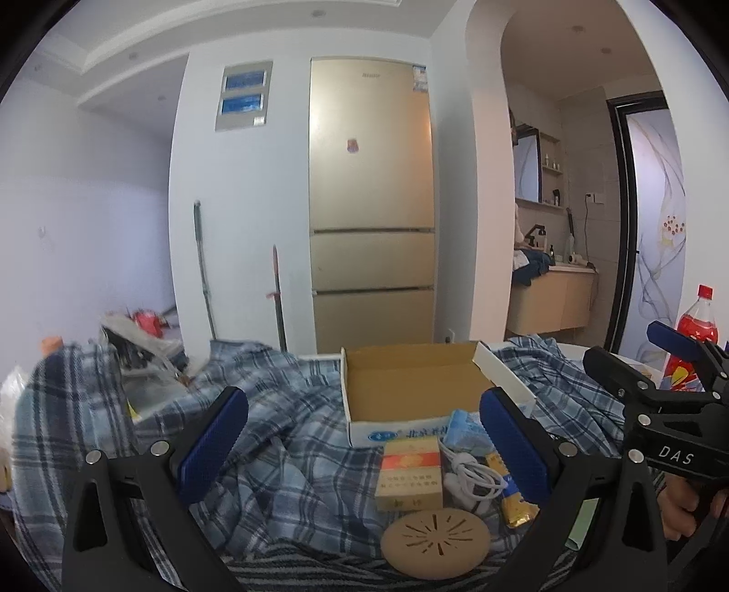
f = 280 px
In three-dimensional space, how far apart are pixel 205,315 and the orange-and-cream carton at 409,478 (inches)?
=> 67.3 inches
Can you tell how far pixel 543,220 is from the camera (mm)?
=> 1702 millimetres
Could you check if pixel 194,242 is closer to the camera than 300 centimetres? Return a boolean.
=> true
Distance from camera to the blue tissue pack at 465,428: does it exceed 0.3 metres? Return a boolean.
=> false
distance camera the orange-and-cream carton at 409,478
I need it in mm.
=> 208 millimetres
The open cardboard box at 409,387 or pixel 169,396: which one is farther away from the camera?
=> the open cardboard box at 409,387
